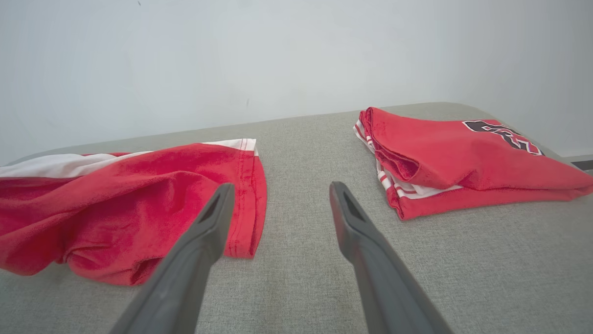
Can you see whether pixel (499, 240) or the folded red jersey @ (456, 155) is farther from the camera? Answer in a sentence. The folded red jersey @ (456, 155) is farther.
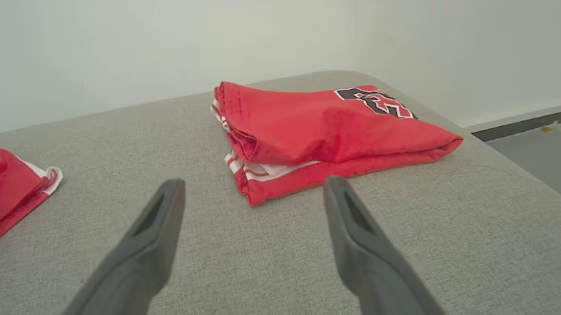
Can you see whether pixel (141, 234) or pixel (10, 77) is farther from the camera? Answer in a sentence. Pixel (10, 77) is farther.
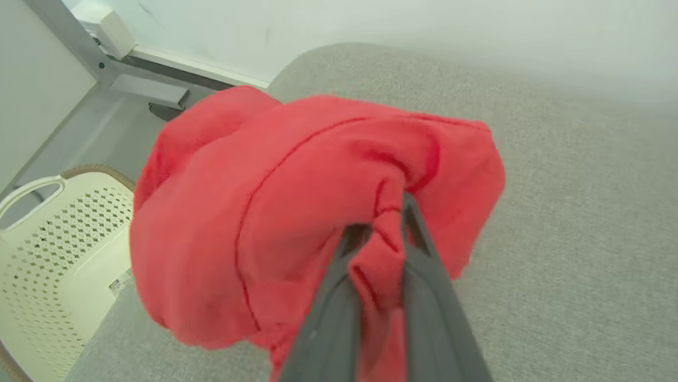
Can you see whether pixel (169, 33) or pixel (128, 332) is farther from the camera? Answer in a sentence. Pixel (169, 33) is farther.
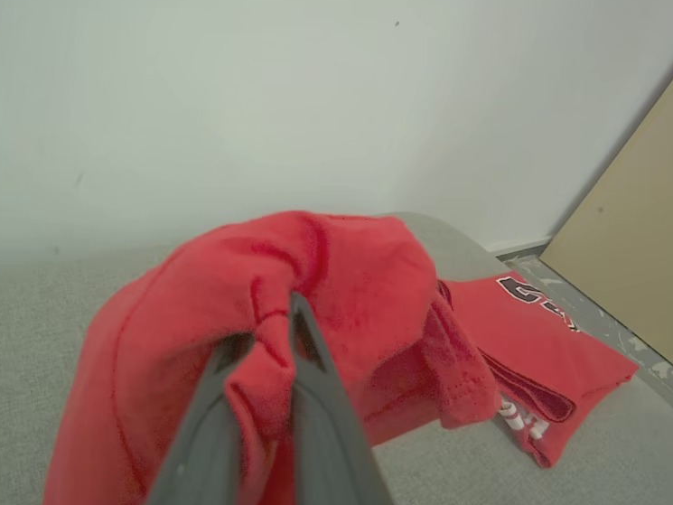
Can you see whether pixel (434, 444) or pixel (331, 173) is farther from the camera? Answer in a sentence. Pixel (331, 173) is farther.
